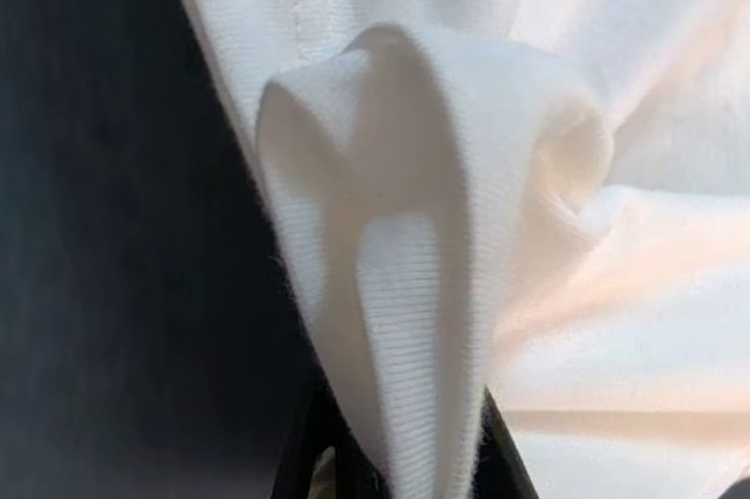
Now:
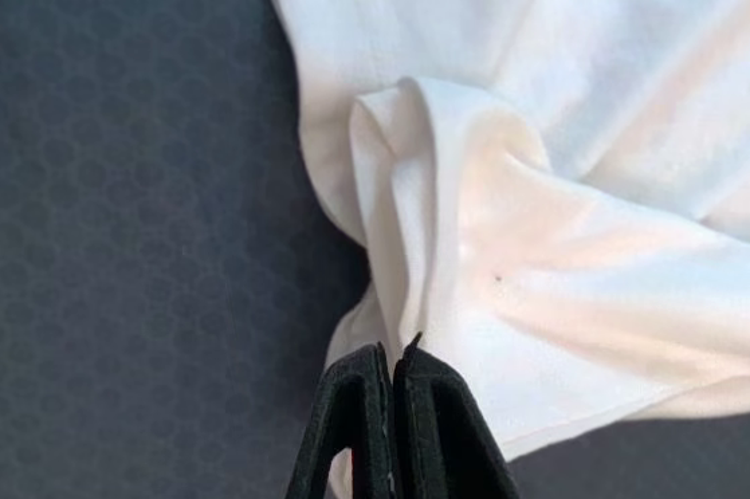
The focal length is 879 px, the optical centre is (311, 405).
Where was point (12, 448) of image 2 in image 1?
out of view
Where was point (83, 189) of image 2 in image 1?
out of view
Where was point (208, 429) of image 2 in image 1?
out of view
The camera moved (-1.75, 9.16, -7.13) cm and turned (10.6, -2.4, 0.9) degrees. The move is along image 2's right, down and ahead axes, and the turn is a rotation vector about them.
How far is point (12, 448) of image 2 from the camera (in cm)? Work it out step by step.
Match in image 1: out of view, so can't triangulate
Estimated depth ≈ 20.7 cm
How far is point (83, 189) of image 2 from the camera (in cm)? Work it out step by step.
Match in image 1: out of view, so can't triangulate
Estimated depth ≈ 19.1 cm
